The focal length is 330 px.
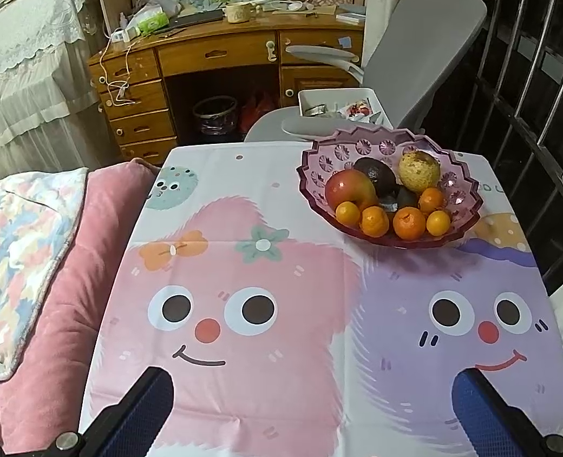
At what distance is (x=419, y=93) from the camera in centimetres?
65.1

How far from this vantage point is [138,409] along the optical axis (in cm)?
8.4

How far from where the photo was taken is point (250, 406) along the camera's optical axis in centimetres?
32.9

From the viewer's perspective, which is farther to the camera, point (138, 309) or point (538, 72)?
point (538, 72)

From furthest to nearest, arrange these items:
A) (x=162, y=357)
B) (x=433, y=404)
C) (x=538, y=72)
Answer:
(x=538, y=72)
(x=162, y=357)
(x=433, y=404)

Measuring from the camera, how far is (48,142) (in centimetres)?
131.8

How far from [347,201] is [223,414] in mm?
295

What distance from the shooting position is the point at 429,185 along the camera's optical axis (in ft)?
1.532

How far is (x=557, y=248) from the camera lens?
492 millimetres

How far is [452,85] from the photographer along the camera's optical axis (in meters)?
0.885

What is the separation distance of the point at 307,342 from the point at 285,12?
1397 millimetres

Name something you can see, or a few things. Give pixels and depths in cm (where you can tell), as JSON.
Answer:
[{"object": "cartoon-face cloth", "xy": [257, 299], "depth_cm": 41.9}, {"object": "grey chair", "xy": [425, 45], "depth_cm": 65.2}, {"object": "dark avocado", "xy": [377, 172]}, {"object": "wooden desk", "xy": [214, 56], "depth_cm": 119.2}, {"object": "yellow pear", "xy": [418, 170], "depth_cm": 46.4}, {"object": "red apple", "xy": [347, 189], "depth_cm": 42.6}]

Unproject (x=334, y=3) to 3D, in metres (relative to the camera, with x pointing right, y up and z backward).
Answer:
(0.218, 1.081, -1.305)

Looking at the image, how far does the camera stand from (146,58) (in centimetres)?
117.5

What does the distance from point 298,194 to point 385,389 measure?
33.1 centimetres

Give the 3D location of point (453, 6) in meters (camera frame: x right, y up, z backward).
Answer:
(0.369, 0.530, -0.565)

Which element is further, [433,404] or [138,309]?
[138,309]

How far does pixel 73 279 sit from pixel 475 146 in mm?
1107
